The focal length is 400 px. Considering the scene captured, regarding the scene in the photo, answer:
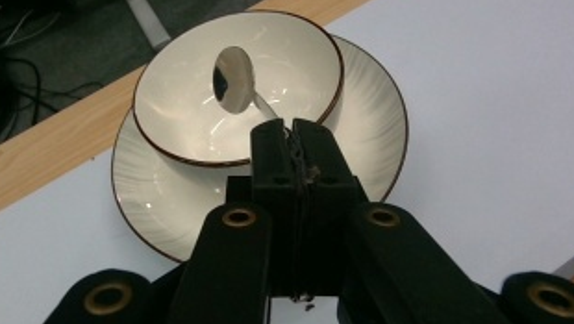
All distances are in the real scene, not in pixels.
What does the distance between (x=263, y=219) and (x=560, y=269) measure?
0.632ft

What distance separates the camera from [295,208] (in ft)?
0.271

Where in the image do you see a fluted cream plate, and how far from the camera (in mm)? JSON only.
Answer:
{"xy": [374, 117], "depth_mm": 250}

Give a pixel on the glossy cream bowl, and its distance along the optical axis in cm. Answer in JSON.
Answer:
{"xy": [176, 104], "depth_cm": 23.8}

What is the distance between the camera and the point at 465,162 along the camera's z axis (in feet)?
0.808

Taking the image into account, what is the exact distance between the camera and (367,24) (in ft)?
1.054

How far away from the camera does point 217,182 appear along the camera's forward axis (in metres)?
0.194

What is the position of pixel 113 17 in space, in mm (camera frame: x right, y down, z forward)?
(-692, -577, 1520)

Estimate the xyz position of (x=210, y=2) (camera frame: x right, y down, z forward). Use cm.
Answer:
(-28.9, -59.7, 145.7)

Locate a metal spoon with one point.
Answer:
(234,80)

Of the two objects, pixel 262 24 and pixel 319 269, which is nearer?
pixel 319 269

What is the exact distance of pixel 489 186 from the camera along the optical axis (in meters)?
0.236

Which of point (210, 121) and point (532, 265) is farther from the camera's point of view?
point (210, 121)

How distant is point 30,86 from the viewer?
1.374 metres

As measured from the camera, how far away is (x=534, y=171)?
237 millimetres

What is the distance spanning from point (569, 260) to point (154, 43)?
1.363 m

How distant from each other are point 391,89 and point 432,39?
90 mm

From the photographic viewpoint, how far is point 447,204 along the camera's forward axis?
234 mm

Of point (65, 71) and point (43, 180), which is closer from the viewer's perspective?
point (43, 180)

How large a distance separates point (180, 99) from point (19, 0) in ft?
5.614
